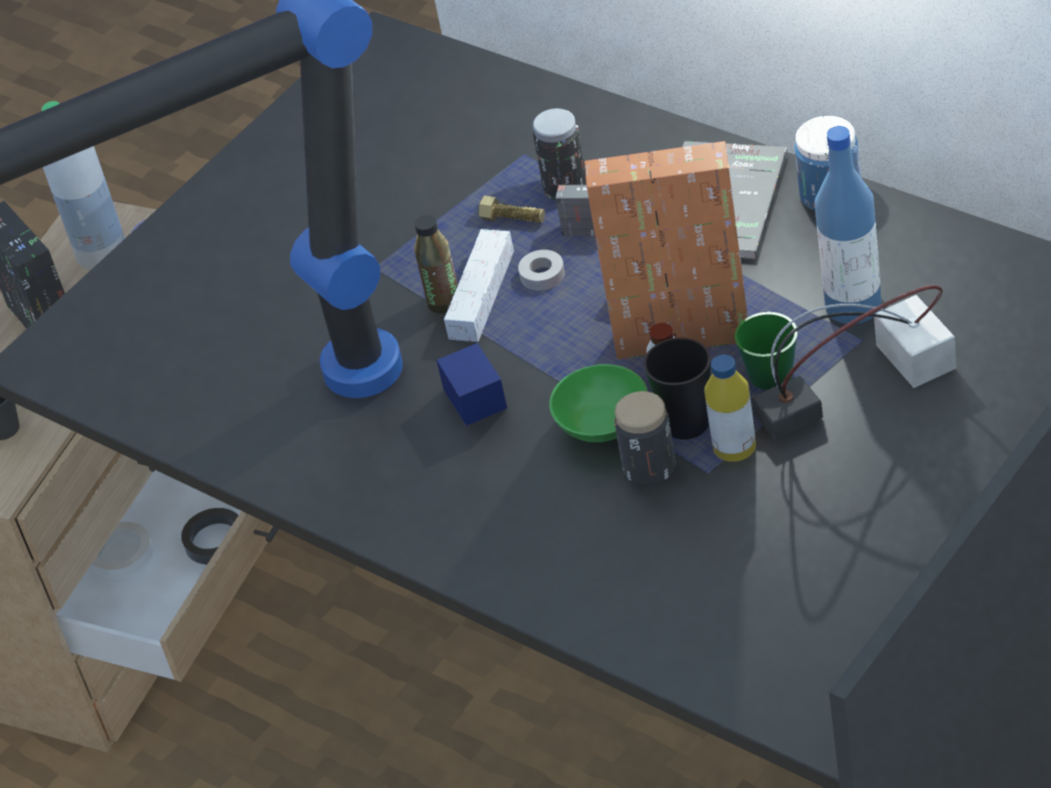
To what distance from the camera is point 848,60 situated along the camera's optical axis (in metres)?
3.903

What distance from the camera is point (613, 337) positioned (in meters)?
3.594

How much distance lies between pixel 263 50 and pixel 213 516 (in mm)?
1348

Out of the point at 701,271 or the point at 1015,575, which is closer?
the point at 1015,575

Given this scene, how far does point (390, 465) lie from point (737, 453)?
0.460m

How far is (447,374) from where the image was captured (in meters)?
3.574

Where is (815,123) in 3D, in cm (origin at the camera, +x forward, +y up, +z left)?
(373.6, 37.4, -40.1)

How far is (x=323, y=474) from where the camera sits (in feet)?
11.675

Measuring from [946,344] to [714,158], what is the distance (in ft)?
1.274

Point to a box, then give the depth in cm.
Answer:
(471, 384), 355.3 cm

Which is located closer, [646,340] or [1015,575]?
[1015,575]

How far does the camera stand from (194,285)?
386.1 cm

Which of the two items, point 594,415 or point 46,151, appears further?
point 594,415

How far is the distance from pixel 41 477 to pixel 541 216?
2.995 feet

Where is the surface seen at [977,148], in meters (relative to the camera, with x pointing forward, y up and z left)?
(3.860, 0.351, -0.645)

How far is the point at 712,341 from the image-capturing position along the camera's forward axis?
3.606 meters

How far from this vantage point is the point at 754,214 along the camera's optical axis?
148.12 inches

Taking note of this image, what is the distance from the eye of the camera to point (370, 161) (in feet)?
13.116
